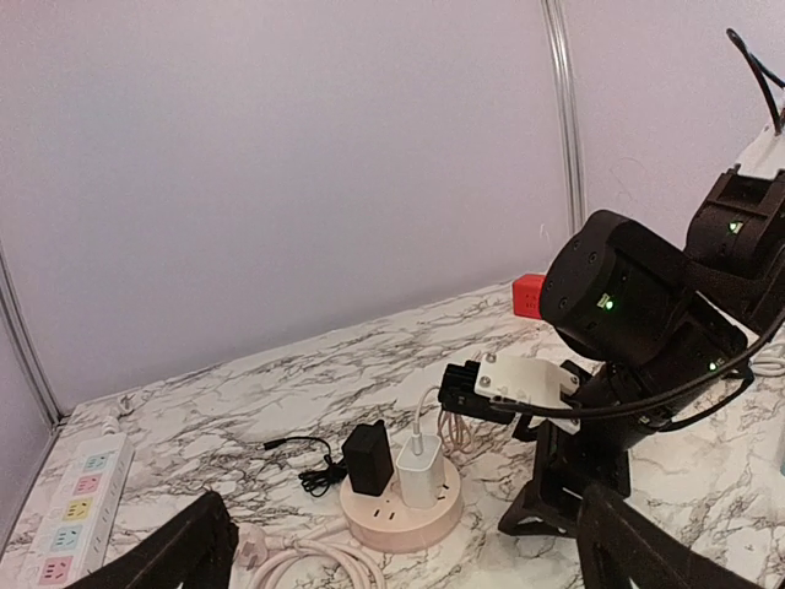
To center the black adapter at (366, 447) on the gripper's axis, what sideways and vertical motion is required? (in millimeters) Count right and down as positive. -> (-27, 135)
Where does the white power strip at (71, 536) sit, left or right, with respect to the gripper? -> left
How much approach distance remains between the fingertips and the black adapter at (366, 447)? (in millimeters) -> 163
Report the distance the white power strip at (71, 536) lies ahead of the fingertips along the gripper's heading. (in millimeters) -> 81
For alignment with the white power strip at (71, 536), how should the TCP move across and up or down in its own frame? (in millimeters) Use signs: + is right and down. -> (-306, 218)
